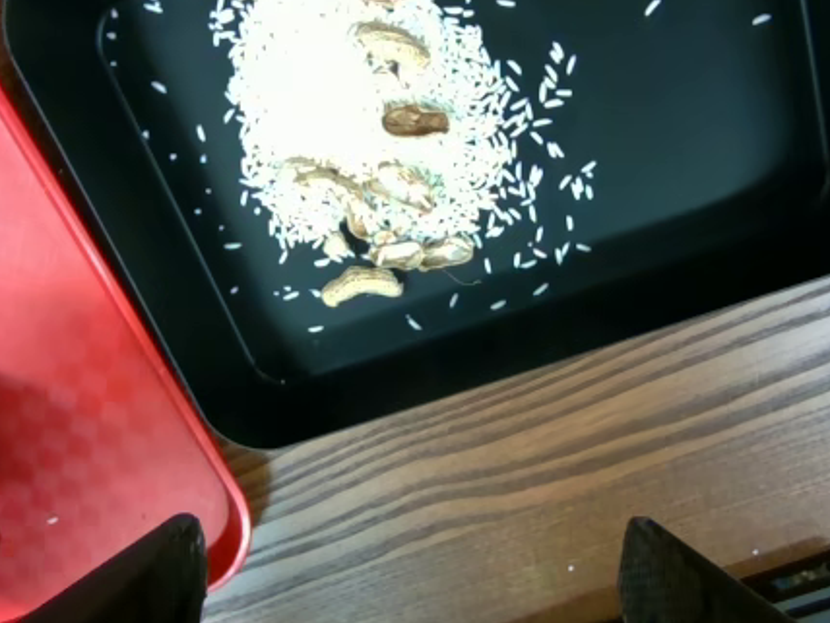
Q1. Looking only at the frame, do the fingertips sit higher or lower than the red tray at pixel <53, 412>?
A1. lower

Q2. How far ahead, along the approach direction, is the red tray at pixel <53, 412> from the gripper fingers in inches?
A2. around 6.8 in

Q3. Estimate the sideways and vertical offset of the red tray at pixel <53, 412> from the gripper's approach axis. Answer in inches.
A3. left: 6.6 in, down: 3.6 in

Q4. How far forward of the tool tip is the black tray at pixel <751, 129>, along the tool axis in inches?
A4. around 6.7 in

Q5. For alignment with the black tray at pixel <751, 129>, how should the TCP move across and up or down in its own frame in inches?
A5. right: 5.0 in, up: 1.5 in

